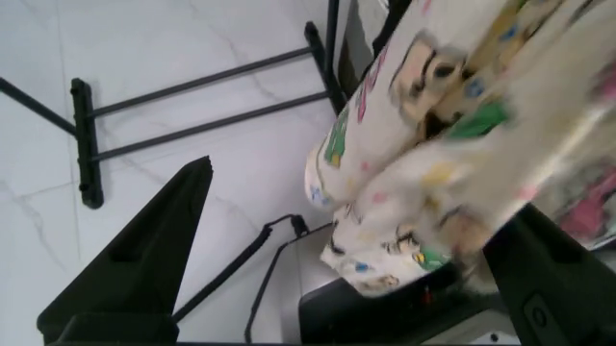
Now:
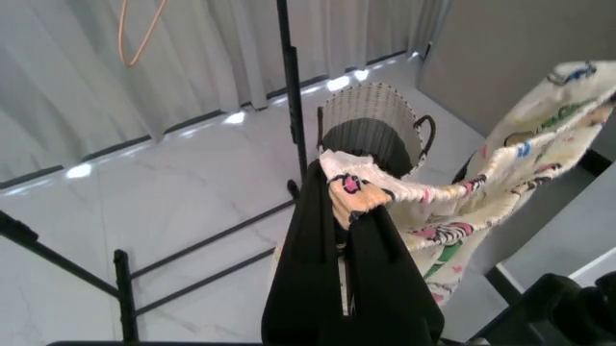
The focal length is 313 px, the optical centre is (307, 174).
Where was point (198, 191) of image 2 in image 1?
[186, 21]
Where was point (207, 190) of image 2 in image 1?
[198, 21]
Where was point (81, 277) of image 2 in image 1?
[3, 91]
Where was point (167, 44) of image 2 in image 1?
out of view
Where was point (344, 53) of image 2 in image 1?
out of view
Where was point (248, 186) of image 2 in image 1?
[253, 24]
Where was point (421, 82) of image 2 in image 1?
out of view
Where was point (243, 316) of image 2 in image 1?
[230, 179]
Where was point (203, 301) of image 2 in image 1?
[182, 155]
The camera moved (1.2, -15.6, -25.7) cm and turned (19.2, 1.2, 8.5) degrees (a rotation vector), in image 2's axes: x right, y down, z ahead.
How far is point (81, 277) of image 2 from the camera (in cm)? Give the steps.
In image 1: (3, 91)
Lens distortion: small
With the camera's turn undone = (3, 91) rotated by (-19.2, -1.2, -8.5) degrees = (-9, 243)
Disparity in x = -9 − 81 = -90 px
Pixels from centre = -9 − 307 = -316 px
Depth = (focal length × move right − pixels from centre × move ahead) ÷ disparity = (313 × 1.2 − (-316) × (-25.7)) ÷ (-90) = (375.6 − 8121.2) ÷ (-90) = -7745.6 ÷ (-90) = 86.1 cm
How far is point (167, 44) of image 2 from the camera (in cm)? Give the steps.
In image 1: out of view, so can't triangulate
Depth by eye ≈ 134.8 cm
